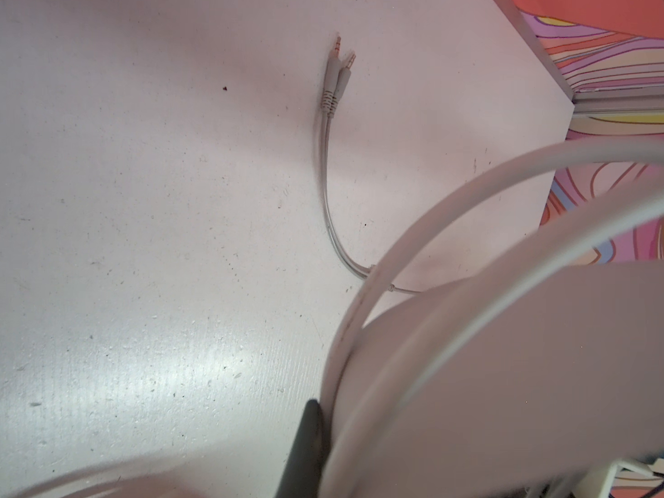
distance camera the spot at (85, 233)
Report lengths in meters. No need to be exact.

0.16m.

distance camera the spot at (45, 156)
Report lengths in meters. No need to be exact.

0.14m.

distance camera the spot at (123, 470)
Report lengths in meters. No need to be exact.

0.20m.

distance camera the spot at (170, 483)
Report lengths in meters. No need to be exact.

0.23m.

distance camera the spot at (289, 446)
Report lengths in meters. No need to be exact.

0.30m.

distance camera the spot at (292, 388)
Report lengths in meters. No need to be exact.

0.28m.

